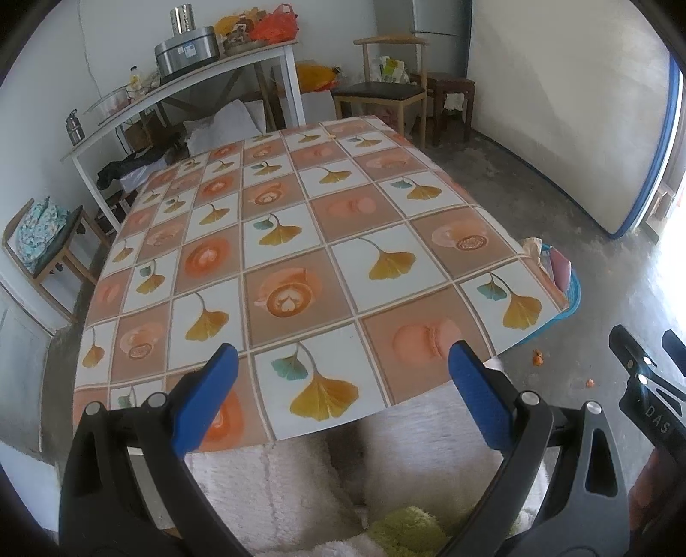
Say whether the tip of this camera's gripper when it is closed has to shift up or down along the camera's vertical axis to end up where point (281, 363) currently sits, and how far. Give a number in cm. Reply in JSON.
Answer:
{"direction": "down", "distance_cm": 4.1}

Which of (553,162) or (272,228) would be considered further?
(553,162)

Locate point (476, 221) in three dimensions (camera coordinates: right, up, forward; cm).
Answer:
(16.7, 6.6, 29.8)

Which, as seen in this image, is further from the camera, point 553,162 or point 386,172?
point 553,162

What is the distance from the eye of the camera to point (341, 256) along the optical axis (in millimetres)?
285

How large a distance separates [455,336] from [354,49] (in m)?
1.950

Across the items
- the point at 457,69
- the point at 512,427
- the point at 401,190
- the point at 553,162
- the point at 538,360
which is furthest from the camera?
the point at 457,69

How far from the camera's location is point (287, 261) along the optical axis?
0.945 ft

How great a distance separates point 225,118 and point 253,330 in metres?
1.329

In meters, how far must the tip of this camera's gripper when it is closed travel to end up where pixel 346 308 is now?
0.111

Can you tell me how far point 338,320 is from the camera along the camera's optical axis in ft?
0.767

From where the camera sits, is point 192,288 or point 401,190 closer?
point 192,288

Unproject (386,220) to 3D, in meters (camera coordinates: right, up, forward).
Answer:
(0.052, 0.065, 0.313)

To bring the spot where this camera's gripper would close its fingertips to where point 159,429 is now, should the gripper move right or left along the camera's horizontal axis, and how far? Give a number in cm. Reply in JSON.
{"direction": "left", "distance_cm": 5.1}

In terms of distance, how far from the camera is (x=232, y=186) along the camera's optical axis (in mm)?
422

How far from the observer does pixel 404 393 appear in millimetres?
184

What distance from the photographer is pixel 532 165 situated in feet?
3.790

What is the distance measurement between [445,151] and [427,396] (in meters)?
1.532

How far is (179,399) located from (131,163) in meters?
1.525

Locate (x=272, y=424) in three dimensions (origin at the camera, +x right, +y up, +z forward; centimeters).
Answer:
(-5.6, -11.7, 17.6)

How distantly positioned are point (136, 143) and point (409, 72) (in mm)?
1763

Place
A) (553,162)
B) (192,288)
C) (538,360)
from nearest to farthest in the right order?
(192,288) < (538,360) < (553,162)

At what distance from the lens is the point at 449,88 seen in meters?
1.064

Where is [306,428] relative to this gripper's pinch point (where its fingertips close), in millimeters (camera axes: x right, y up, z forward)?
(-27, -81, 42)

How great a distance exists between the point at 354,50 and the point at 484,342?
6.428 ft

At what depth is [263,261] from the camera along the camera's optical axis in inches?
11.50

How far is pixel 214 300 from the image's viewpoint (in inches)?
10.37
